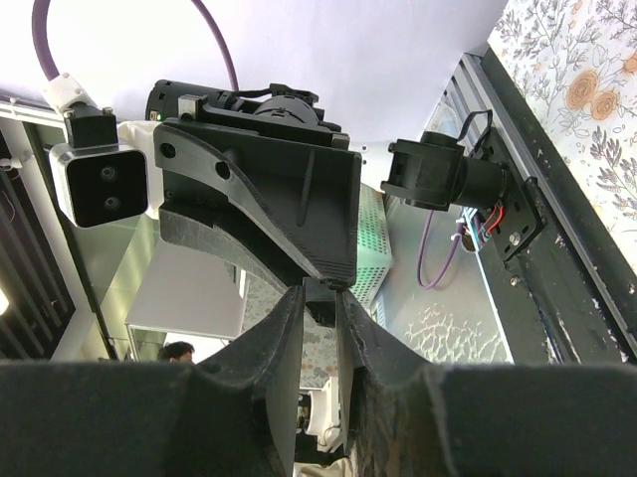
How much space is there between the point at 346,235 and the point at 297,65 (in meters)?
0.63

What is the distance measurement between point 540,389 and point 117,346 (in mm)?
5109

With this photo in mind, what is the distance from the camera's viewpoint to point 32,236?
3129mm

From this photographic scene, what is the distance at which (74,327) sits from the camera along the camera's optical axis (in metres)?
3.92

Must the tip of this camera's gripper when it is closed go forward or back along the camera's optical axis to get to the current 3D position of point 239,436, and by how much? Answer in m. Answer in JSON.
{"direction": "back", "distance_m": 0.101}

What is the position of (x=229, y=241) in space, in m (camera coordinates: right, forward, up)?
(-0.046, 0.193, 0.000)

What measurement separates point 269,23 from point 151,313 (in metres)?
1.68

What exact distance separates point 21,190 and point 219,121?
353.4 centimetres

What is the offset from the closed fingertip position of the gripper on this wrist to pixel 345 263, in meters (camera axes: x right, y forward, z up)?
(0.010, 0.001, 0.011)

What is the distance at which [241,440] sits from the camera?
0.05m

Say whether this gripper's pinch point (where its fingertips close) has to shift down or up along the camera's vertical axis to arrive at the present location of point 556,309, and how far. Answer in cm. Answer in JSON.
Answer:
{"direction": "down", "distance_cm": 4.8}

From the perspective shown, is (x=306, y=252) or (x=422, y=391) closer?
(x=422, y=391)

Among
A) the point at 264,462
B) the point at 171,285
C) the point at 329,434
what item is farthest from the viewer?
the point at 171,285

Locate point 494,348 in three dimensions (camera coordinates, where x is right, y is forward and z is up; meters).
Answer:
(0.208, 0.467, -0.127)

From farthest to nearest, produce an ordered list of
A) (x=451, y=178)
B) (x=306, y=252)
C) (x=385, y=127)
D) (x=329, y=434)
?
(x=329, y=434) → (x=385, y=127) → (x=451, y=178) → (x=306, y=252)

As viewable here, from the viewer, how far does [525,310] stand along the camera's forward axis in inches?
16.71

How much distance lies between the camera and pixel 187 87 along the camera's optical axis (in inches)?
10.71

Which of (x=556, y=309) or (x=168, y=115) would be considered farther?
(x=556, y=309)

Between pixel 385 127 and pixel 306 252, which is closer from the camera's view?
pixel 306 252

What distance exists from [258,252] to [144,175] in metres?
0.10

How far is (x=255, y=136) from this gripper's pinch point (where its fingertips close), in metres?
0.09

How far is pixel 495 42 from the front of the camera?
586 millimetres

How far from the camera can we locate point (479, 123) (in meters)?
0.58

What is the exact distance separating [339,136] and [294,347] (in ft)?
0.47

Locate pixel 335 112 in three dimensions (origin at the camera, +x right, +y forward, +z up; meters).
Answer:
(0.028, 0.781, 0.261)

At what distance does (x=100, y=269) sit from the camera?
3.58 metres

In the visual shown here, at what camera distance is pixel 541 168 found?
44.4 cm
